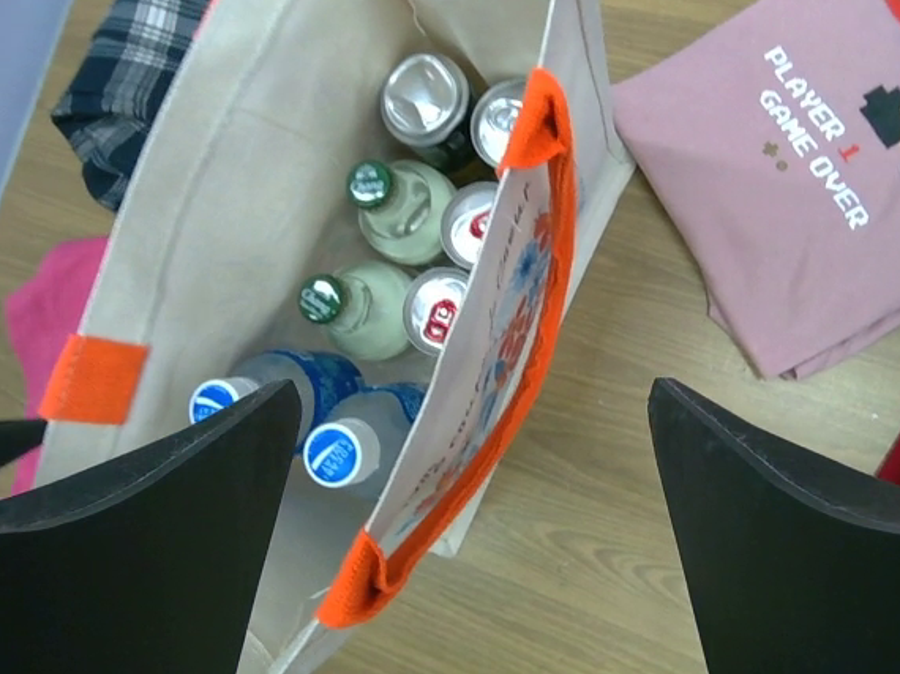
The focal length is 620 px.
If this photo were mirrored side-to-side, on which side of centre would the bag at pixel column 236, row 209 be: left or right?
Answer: right
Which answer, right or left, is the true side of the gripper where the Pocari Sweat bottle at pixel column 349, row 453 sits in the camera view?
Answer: left
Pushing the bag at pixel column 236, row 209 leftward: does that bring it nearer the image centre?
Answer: no
